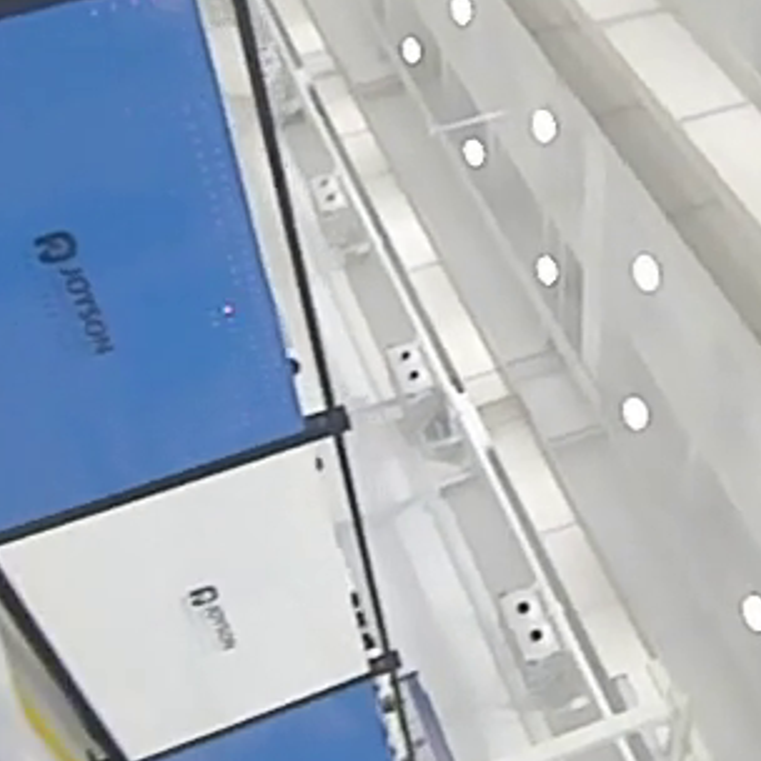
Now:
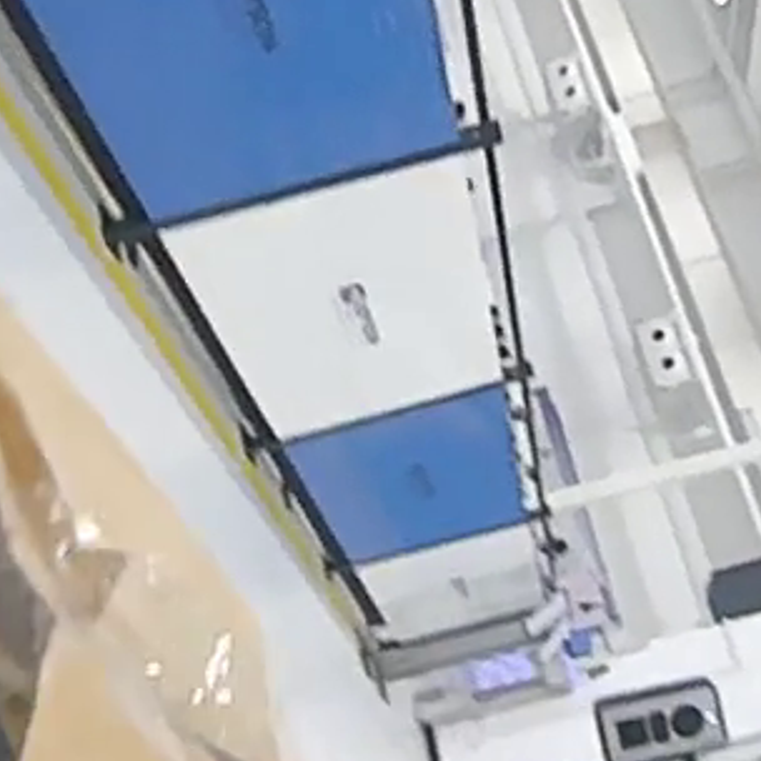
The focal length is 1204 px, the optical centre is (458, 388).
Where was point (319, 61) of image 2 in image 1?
[155, 358]
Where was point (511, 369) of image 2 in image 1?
[377, 658]
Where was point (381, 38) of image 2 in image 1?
[219, 332]
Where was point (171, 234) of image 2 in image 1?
[4, 549]
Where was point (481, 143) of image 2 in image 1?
[329, 430]
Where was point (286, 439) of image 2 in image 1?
out of view
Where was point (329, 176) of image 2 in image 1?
[173, 473]
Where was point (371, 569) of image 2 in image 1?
out of view
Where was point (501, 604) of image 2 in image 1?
out of view
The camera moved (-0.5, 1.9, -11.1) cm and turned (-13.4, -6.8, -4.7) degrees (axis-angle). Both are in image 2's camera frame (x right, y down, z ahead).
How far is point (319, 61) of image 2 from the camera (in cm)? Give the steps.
Same point in image 1: (155, 358)
Lens distortion: small
Without the rotation = (155, 358) rotated by (13.4, 6.8, 4.7) degrees = (311, 54)
Parallax in x = 311 - 319 = -8 px, too small to triangulate
Depth by eye ~ 300.5 cm
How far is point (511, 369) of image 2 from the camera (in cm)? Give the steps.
Same point in image 1: (377, 658)
Lens distortion: small
Without the rotation = (377, 658) rotated by (13.4, 6.8, 4.7) degrees = (511, 370)
Parallax in y = 370 - 369 = 1 px, too small to triangulate
Depth by eye ~ 436.4 cm
